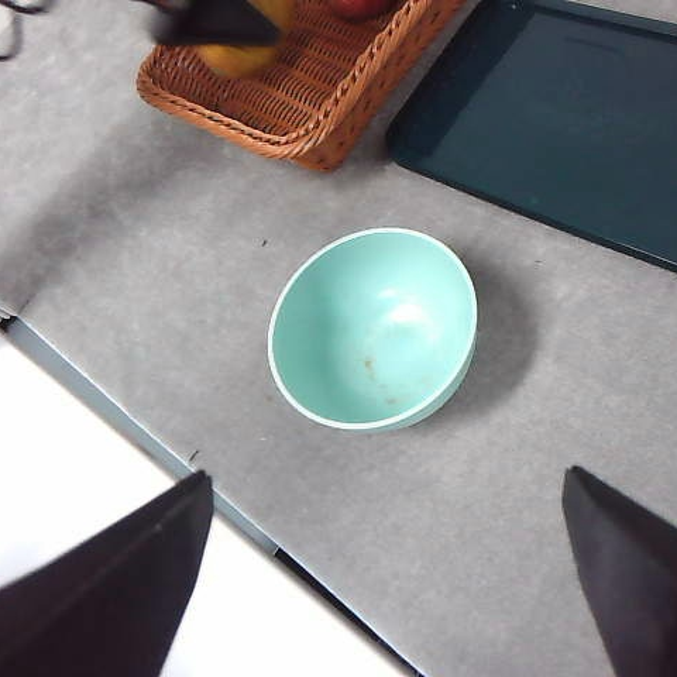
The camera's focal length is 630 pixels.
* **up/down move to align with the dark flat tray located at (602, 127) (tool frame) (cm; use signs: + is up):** 4.9
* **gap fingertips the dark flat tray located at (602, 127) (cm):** 35.5
